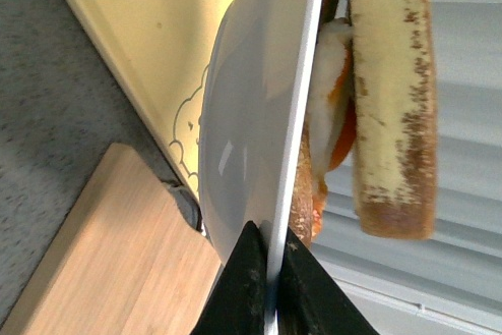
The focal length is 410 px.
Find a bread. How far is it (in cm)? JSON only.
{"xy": [394, 155], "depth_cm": 11.2}
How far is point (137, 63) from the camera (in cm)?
25.7
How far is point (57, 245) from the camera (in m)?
0.214
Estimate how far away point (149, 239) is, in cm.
29.0
